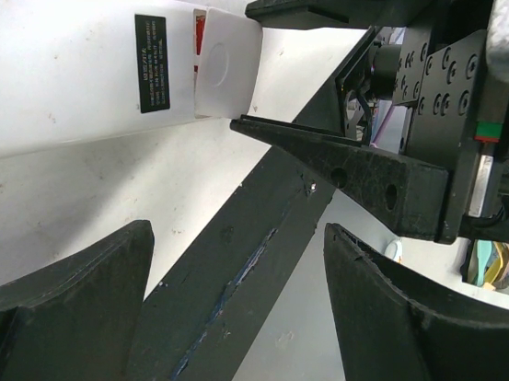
Hey, is the white lid at (229, 56) within 6 inches of your fingertips right now? Yes or no?
Yes
